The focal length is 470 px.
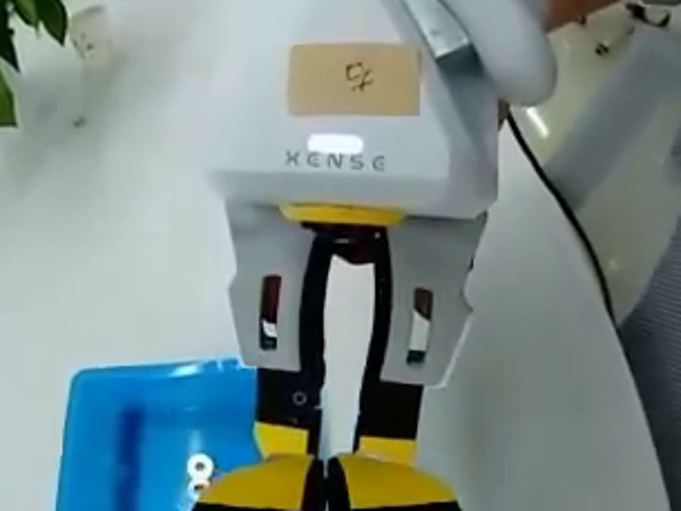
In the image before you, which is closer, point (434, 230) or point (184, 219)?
point (434, 230)

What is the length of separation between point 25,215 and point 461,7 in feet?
1.571

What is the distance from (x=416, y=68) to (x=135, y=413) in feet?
0.904

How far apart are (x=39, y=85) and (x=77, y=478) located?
63.2 centimetres

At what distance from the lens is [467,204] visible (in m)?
0.102

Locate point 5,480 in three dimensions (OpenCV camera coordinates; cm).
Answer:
(-23.5, 16.3, 24.5)

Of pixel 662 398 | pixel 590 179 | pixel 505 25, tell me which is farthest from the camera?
pixel 590 179

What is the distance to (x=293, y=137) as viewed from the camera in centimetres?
8.7

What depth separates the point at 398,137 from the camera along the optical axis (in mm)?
85

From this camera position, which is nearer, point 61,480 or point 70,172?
point 61,480

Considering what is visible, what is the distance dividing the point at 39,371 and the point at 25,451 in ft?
0.215

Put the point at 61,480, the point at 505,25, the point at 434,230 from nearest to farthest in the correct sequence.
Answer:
the point at 505,25 → the point at 434,230 → the point at 61,480

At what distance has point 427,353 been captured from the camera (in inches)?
6.29

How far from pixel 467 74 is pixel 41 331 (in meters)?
0.365

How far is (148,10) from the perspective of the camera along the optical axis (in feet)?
2.345

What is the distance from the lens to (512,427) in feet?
0.836

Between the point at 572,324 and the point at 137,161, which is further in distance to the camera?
the point at 137,161

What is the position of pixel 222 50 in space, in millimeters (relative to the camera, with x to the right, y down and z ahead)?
(-154, -270, 567)

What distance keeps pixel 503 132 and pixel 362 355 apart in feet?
0.835

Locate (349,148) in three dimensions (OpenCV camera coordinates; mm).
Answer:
(2, -20, 86)

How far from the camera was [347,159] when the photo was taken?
8.6 centimetres

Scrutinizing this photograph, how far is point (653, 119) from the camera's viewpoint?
287mm

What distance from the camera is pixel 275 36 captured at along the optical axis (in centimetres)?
8.8
